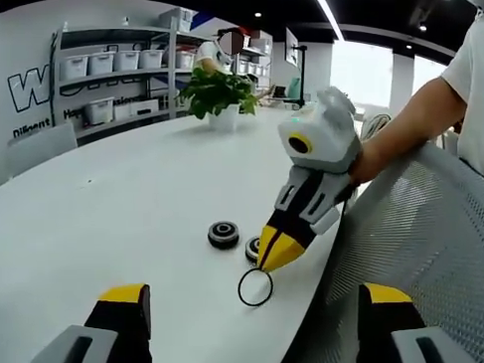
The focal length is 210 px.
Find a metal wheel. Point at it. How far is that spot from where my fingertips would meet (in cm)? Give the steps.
Where the fingertips would meet: pixel (270, 292), depth ≈ 11.6 cm
Metal wheel: pixel (224, 234), depth ≈ 28.0 cm
Ahead = object depth − fingertip depth = 28.0 − 11.6 = 16.4 cm
Right of the fingertips ≈ -5.9 cm
Down from the fingertips ≈ -0.3 cm
Total distance = √(ahead² + right² + down²) = √(16.4² + (-5.9)² + (-0.3)²) = 17.4 cm
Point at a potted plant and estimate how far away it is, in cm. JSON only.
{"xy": [215, 97], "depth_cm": 82.6}
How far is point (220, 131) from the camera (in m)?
0.93
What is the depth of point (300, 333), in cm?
18.2
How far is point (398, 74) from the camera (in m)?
4.00
